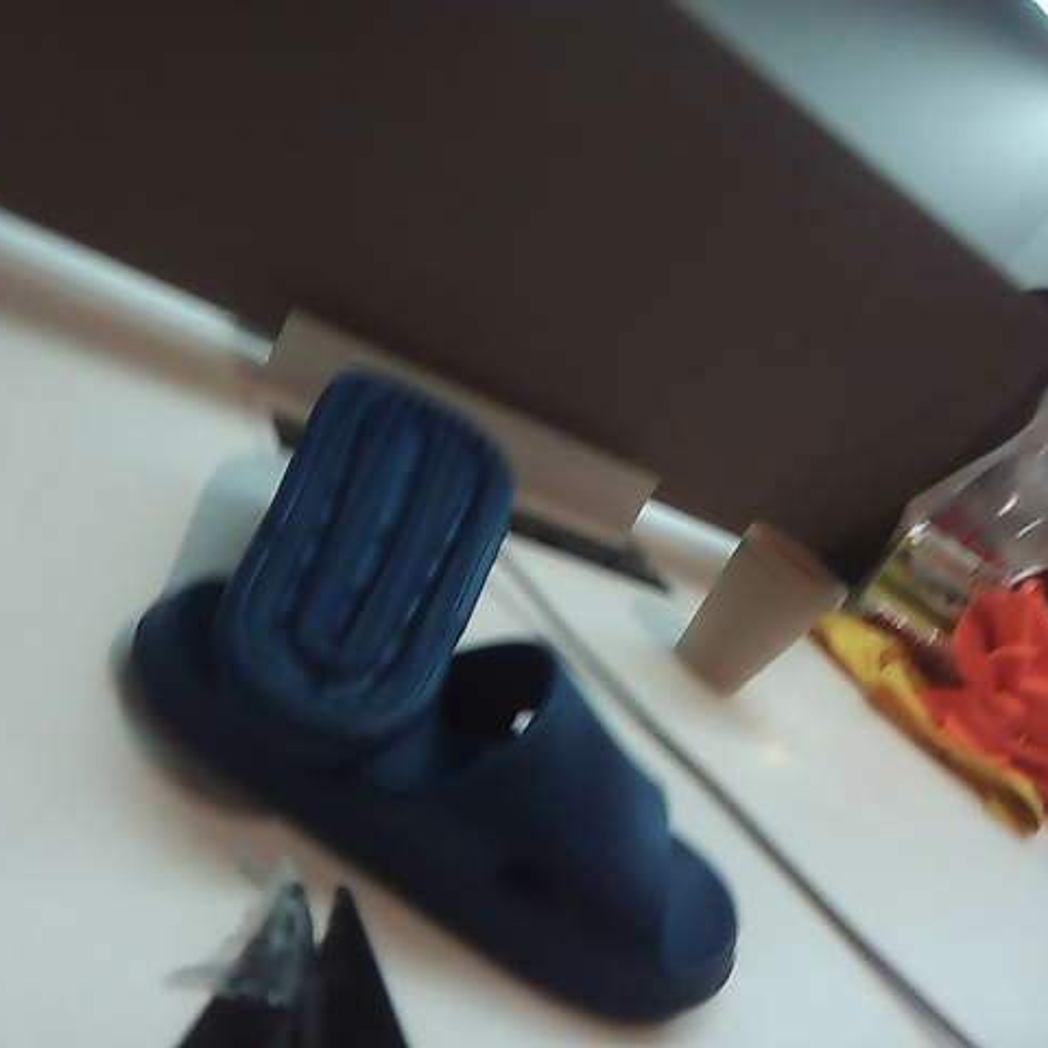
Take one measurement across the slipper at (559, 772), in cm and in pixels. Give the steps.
Real size ≈ 25.7 cm
Edge pixels: (261, 531), (733, 913)
Apparent size = √((733 - 261)² + (913 - 531)²) = 607 px
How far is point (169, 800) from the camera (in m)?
0.351
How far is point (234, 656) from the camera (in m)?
0.352
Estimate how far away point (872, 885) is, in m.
0.584
